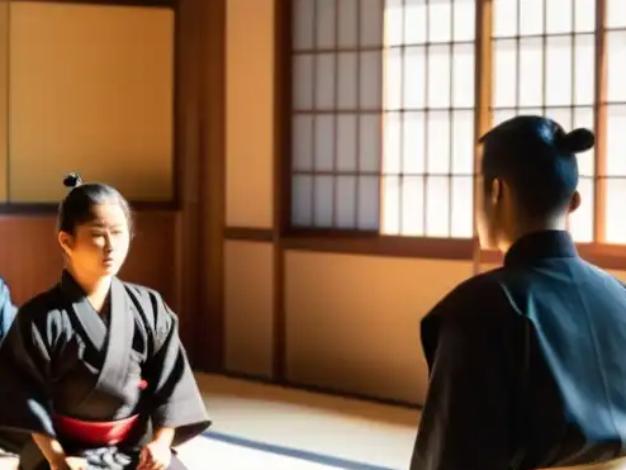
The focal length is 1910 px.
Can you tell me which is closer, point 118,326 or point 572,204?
point 572,204

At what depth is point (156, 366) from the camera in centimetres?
501

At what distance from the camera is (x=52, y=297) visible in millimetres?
4947

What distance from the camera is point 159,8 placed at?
901 centimetres

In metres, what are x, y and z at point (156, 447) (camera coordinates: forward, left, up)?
(4.89, 0.40, -0.55)

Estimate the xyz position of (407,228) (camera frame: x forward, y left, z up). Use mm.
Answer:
(8128, -400, 26)

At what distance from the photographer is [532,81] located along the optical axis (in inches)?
296

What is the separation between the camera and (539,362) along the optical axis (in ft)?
11.5

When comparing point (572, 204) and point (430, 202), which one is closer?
point (572, 204)

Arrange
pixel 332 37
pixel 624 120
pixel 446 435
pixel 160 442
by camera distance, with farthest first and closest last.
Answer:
pixel 332 37 → pixel 624 120 → pixel 160 442 → pixel 446 435

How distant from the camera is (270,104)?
28.7ft

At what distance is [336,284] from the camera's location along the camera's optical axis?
8.35 metres

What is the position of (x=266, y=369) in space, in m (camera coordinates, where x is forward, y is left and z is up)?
(8.71, 0.21, -0.61)

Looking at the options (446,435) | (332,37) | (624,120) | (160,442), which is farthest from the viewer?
(332,37)

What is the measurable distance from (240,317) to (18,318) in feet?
13.4

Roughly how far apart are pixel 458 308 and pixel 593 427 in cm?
33

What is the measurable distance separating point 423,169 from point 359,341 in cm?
79

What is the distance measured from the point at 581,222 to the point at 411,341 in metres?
0.94

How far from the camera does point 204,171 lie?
9.03 metres

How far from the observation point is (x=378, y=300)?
26.6 feet

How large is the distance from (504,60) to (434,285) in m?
0.95

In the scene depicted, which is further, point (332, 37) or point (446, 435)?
point (332, 37)

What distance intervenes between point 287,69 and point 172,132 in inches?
28.9
